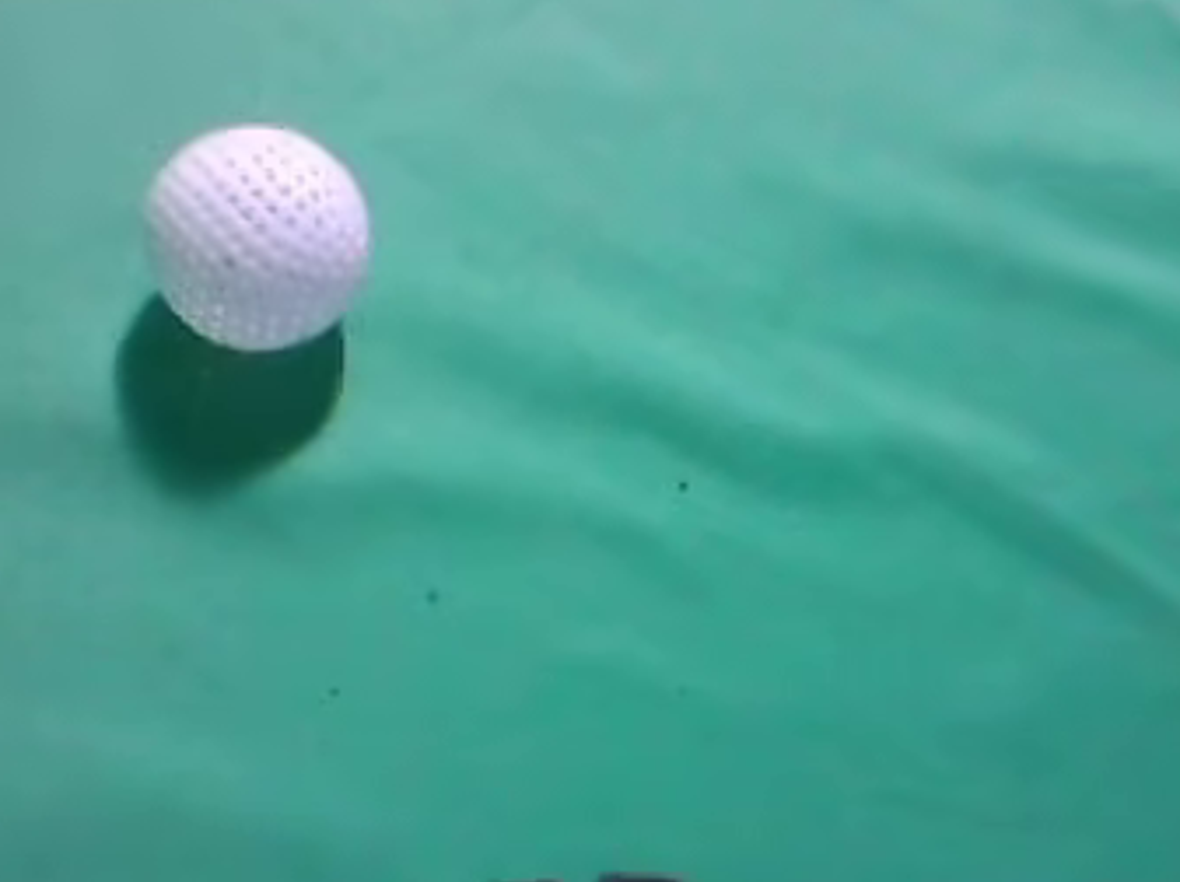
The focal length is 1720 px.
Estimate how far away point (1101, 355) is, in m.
0.34
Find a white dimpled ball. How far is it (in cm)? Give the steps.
Position in the image: (257, 218)
Opposite edges: (148, 238), (369, 238)
Span in the image = 369 − 148 = 221 px
Real span ≈ 3.7 cm
Distance = focal length × real span / span in the image = 1720 × 3.7 / 221 = 28.8 cm
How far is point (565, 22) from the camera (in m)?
0.36
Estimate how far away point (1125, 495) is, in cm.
33.3
